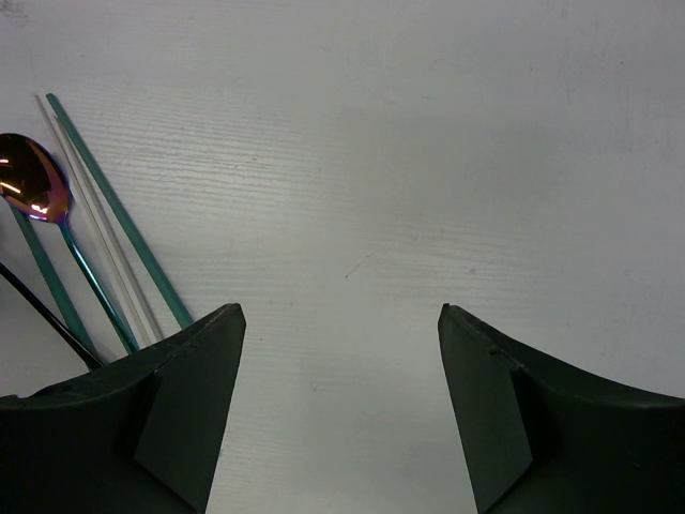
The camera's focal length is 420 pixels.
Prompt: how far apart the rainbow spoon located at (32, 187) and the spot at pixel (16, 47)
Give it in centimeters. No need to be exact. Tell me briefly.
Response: Close to 10 centimetres.

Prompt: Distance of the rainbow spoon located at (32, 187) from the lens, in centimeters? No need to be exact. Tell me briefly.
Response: Looks like 24 centimetres.

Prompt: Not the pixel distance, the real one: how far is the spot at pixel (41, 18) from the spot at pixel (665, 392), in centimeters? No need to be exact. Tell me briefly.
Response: Looks like 44 centimetres.

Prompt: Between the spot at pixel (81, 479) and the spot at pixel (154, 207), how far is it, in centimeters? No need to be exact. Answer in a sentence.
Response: It comes to 22 centimetres.

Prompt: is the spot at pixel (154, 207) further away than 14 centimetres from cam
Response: Yes.

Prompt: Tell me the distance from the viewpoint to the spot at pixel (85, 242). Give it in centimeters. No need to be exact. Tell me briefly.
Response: Close to 25 centimetres.

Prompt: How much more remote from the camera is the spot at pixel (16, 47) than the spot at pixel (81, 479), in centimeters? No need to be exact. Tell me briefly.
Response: Just about 20 centimetres.

